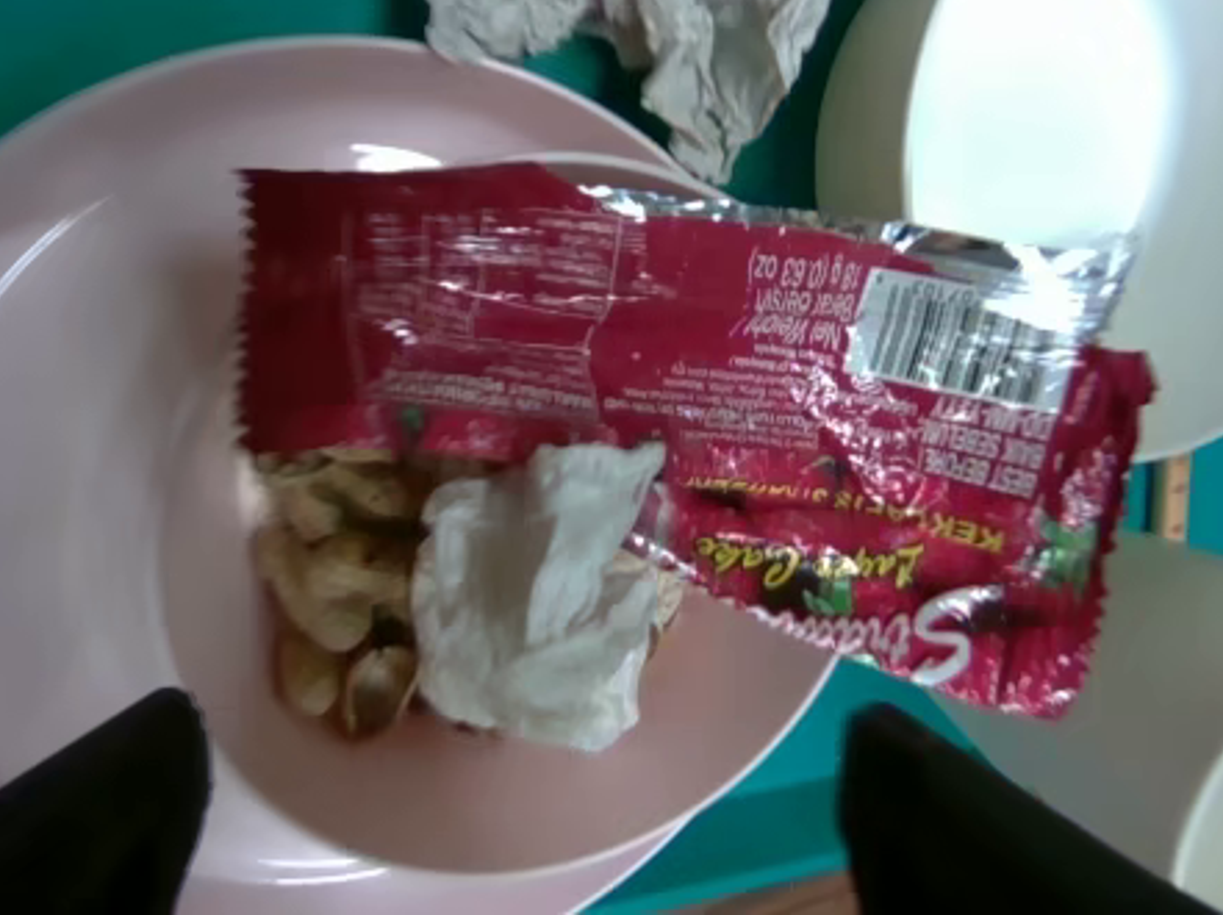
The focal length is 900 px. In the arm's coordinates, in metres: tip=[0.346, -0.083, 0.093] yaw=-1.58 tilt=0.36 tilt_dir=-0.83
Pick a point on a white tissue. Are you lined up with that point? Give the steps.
White tissue: at (533, 619)
Going straight down, the gripper lands at: (449, 596)
Gap right in the image: about 0.009 m
Gap up in the image: about 0.000 m
Image right, in the arm's axes = (cos(yaw), sin(yaw)) = (cos(-1.58), sin(-1.58)) = (-0.009, -1.000)
Image up, in the arm's axes = (-sin(yaw), cos(yaw)) = (1.000, -0.009)
Move = gap right * image right + gap up * image up = 0.009 * (-0.009, -1.000) + 0.000 * (1.000, -0.009) = (0.000, -0.009) m
Target = tip + move = (0.346, -0.083) + (0.000, -0.009) = (0.346, -0.092) m
Length of the move = sqrt(0.000^2 + (-0.009)^2) = 0.009 m
Lined up (within 0.02 m)? 0.009 < 0.02, so yes
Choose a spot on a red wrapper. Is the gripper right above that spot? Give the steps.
Red wrapper: at (497, 314)
Going straight down, the gripper lands at: (449, 596)
Gap right in the image: about 0.005 m
Gap up in the image: about 0.042 m
Image right, in the arm's axes = (cos(yaw), sin(yaw)) = (cos(-1.58), sin(-1.58)) = (-0.009, -1.000)
Image up, in the arm's axes = (-sin(yaw), cos(yaw)) = (1.000, -0.009)
Move = gap right * image right + gap up * image up = 0.005 * (-0.009, -1.000) + 0.042 * (1.000, -0.009) = (0.042, -0.005) m
Target = tip + move = (0.346, -0.083) + (0.042, -0.005) = (0.388, -0.088) m
Length of the move = sqrt(0.042^2 + (-0.005)^2) = 0.042 m
Lined up (within 0.02 m)? 0.042 >= 0.02, so no
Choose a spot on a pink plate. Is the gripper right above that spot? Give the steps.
Pink plate: at (15, 583)
Going straight down, the gripper lands at: (449, 596)
Gap right in the image: about -0.070 m
Gap up in the image: about -0.010 m
Image right, in the arm's axes = (cos(yaw), sin(yaw)) = (cos(-1.58), sin(-1.58)) = (-0.009, -1.000)
Image up, in the arm's axes = (-sin(yaw), cos(yaw)) = (1.000, -0.009)
Move = gap right * image right + gap up * image up = -0.070 * (-0.009, -1.000) + (-0.010) * (1.000, -0.009) = (-0.009, 0.070) m
Target = tip + move = (0.346, -0.083) + (-0.009, 0.070) = (0.337, -0.013) m
Length of the move = sqrt((-0.009)^2 + 0.070^2) = 0.071 m
Lined up (within 0.02 m)? 0.071 >= 0.02, so no
